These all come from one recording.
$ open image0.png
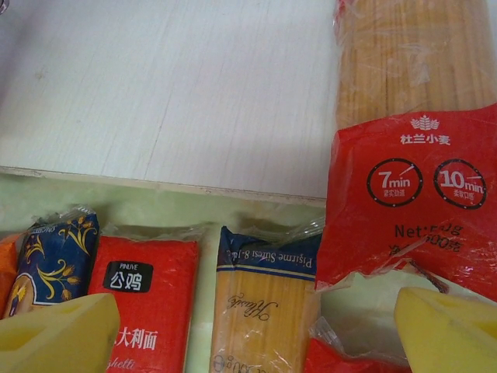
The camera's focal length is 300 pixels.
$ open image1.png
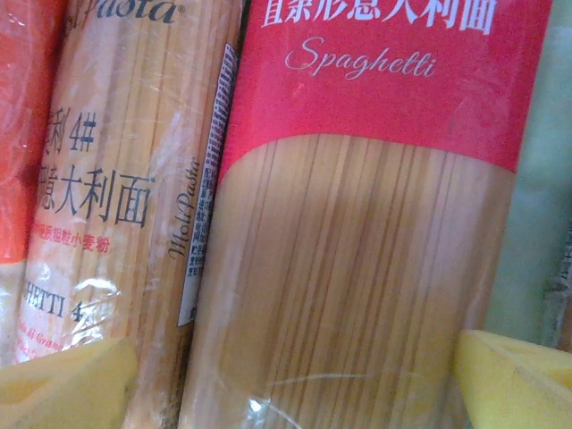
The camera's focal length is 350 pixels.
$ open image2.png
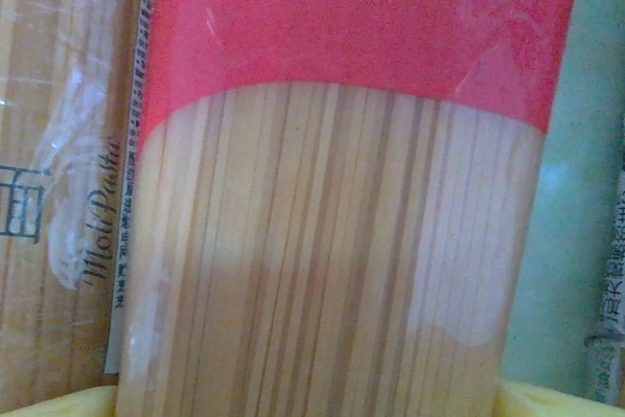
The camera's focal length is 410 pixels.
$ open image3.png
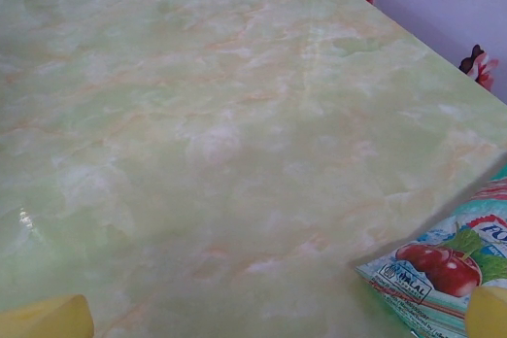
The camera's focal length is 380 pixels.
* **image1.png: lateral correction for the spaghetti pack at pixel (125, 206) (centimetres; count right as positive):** -4.9
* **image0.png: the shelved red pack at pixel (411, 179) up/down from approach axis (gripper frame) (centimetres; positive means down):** -2.4
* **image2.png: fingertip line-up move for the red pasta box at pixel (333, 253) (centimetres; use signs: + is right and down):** [+0.5, -4.2]
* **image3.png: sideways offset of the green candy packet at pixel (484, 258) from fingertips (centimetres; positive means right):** +8.2
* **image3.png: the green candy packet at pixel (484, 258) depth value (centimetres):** 14.8
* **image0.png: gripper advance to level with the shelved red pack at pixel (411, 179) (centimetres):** 4.2
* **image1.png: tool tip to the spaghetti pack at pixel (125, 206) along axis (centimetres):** 2.3
